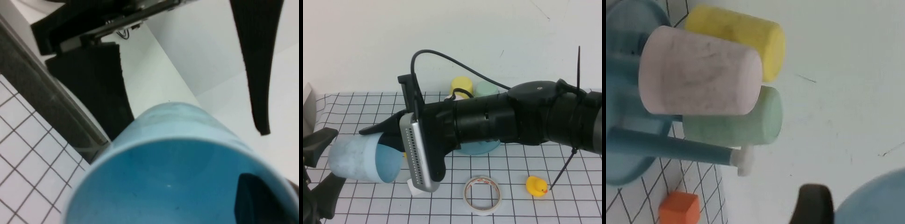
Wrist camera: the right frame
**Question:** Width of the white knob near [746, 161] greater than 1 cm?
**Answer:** yes

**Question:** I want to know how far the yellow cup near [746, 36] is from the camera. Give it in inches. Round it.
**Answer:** Maybe 21 in.

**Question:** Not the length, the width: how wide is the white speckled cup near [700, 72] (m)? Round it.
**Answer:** 0.07 m

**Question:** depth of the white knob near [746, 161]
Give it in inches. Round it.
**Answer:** The white knob near [746, 161] sits about 20 in away.

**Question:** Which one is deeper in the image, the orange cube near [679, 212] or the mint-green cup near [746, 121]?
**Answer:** The farther one is the orange cube.

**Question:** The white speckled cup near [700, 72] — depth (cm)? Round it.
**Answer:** Close to 45 cm.

